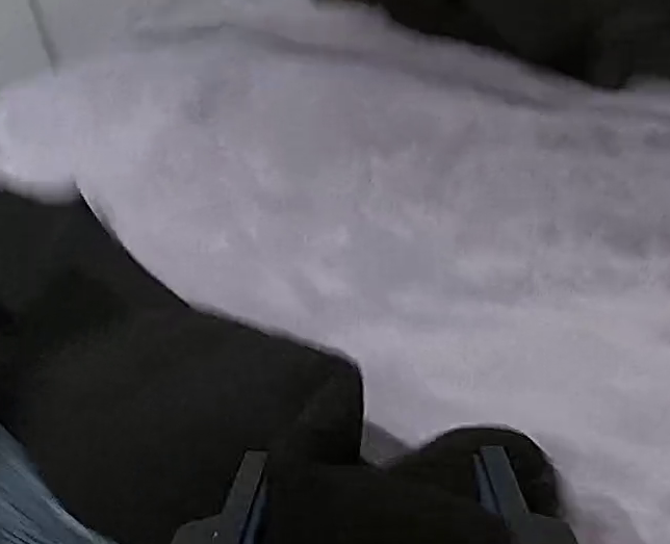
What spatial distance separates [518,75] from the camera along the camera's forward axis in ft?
1.697

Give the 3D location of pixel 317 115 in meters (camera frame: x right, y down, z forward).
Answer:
(-0.016, -0.134, 0.541)

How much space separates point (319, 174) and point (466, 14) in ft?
0.714

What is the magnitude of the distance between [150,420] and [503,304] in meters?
0.190

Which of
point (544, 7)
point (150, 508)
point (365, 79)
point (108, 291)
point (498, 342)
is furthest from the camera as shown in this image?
point (365, 79)

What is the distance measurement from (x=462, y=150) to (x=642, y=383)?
0.755ft

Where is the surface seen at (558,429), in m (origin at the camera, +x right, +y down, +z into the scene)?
(0.098, 0.068, 0.263)

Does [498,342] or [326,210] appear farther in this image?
[326,210]

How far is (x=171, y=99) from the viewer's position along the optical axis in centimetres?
65.6

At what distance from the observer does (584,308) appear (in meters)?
0.319

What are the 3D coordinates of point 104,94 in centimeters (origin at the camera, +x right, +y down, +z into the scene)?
(-28.6, -22.1, 73.7)

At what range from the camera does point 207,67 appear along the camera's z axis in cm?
71.3

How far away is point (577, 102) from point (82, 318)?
39.9 cm

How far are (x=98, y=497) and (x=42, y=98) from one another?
2.337 feet

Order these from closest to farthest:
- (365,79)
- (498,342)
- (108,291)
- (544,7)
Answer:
(498,342), (108,291), (544,7), (365,79)

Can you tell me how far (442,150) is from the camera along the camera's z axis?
454 mm

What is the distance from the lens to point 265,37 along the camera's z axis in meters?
0.730

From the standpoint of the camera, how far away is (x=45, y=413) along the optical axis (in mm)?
290

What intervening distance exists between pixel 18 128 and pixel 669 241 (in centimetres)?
73.5

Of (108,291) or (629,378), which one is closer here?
(629,378)

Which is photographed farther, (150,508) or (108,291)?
(108,291)

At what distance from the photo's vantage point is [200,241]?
1.409ft

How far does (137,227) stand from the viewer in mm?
460
